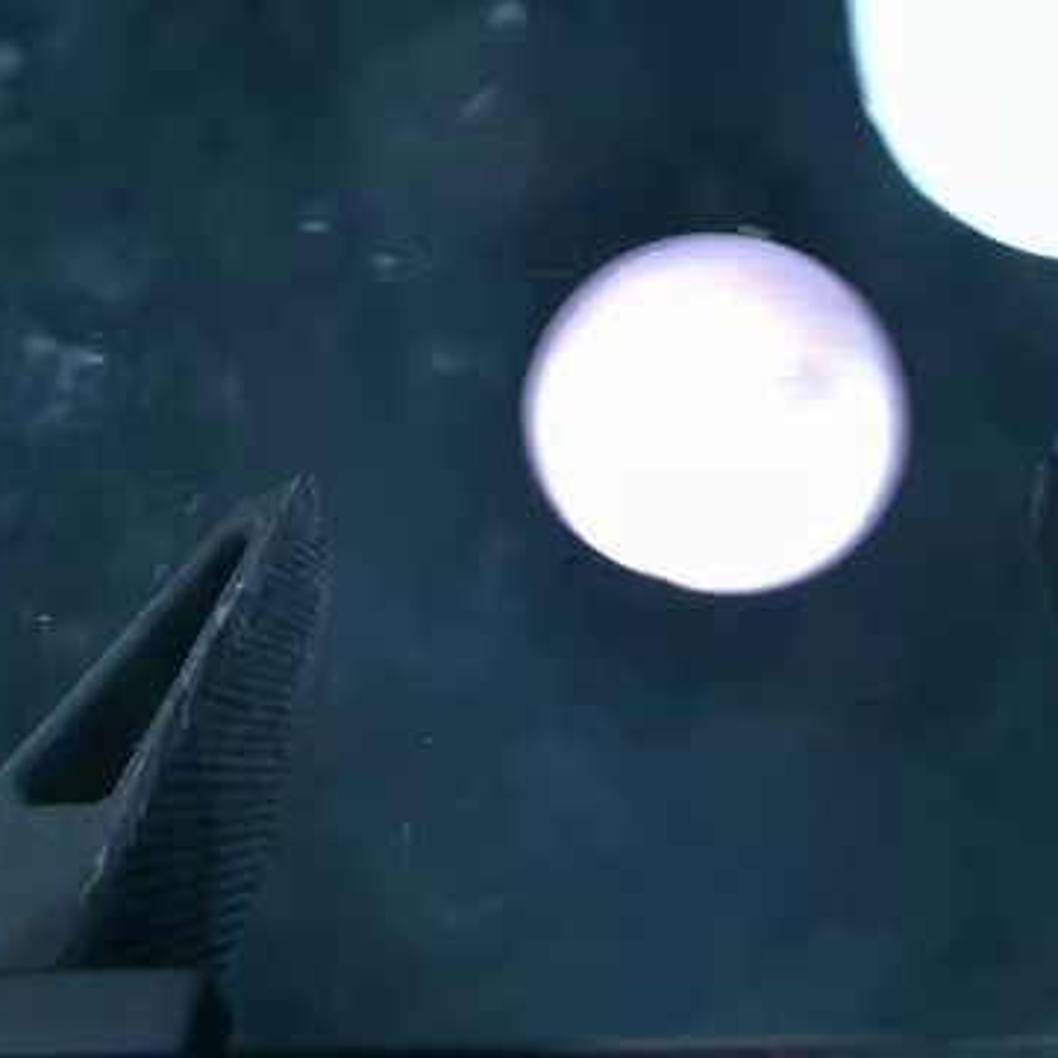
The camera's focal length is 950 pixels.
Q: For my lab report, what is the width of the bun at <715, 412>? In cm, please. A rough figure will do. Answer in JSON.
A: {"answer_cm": 7}
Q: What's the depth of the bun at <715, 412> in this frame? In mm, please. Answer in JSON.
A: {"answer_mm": 168}
